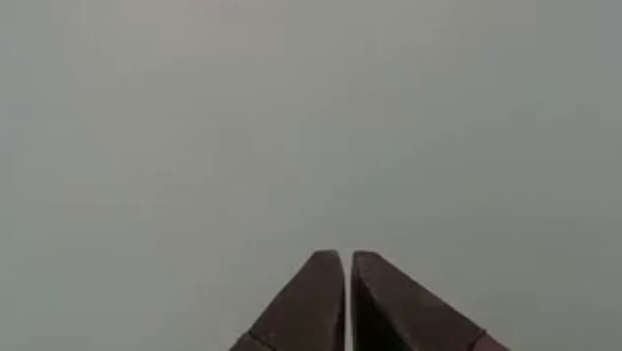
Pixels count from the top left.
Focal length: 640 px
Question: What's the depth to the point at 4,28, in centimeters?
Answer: 16.7 cm

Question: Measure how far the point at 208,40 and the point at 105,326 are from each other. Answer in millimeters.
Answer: 83 mm

